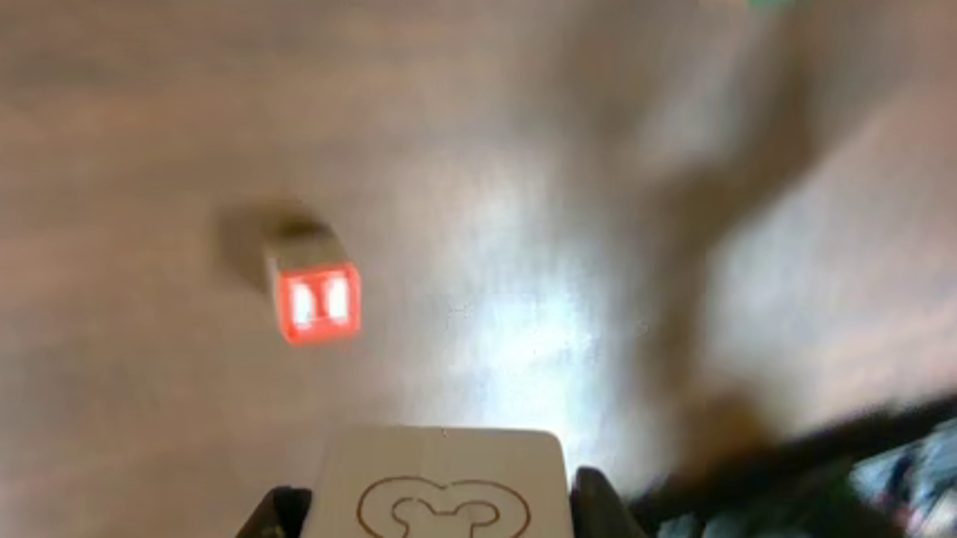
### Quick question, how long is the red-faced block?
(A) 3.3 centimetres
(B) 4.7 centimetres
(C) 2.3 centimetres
B

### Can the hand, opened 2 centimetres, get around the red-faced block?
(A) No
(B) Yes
A

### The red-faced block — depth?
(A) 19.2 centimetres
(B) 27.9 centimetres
B

